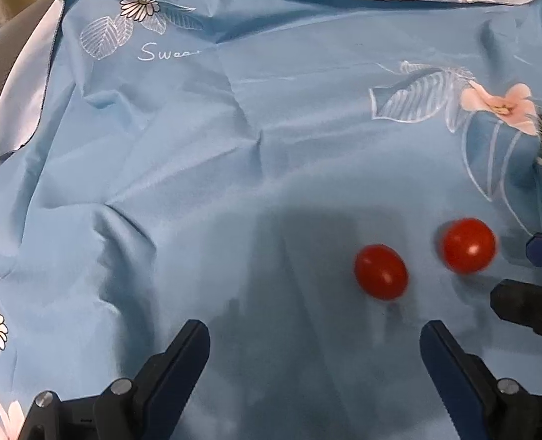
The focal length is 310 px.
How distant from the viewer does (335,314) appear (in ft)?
0.486

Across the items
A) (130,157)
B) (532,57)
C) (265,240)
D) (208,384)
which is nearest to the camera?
(208,384)

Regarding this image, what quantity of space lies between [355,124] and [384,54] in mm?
166

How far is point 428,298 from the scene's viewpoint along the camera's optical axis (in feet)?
0.467

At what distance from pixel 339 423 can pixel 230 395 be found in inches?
2.16

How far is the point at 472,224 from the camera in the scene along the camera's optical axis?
0.136 meters

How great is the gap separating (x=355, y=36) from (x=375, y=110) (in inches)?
8.10

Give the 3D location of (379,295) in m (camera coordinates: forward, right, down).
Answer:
(0.138, 0.053, 0.037)

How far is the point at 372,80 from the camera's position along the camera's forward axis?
254 mm

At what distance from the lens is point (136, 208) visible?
185 millimetres

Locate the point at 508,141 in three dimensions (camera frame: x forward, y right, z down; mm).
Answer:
(160, 161, -60)

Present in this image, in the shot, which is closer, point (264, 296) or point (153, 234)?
point (264, 296)

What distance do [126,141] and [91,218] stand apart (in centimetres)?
11.3

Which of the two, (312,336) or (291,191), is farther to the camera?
(291,191)

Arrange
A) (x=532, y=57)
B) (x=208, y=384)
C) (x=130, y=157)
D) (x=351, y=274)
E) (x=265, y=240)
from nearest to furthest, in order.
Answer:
(x=208, y=384) → (x=351, y=274) → (x=265, y=240) → (x=130, y=157) → (x=532, y=57)

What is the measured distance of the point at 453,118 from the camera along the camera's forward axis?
0.197 metres

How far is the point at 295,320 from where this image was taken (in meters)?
0.150

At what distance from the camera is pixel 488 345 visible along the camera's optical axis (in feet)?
0.392

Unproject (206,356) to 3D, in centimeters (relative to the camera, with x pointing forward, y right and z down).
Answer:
(10.6, -2.6, 5.1)

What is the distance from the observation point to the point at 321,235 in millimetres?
175

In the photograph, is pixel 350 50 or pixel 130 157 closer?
pixel 130 157

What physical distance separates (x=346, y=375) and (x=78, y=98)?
406mm

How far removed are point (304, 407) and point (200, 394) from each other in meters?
0.053
